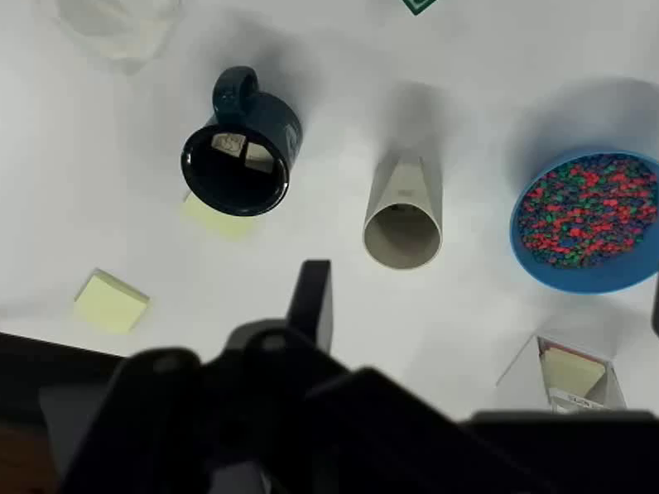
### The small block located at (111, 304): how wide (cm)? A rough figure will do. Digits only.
8

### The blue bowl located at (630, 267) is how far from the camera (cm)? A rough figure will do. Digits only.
64

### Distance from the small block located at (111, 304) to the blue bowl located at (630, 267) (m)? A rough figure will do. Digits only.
0.66

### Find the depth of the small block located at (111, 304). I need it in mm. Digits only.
817

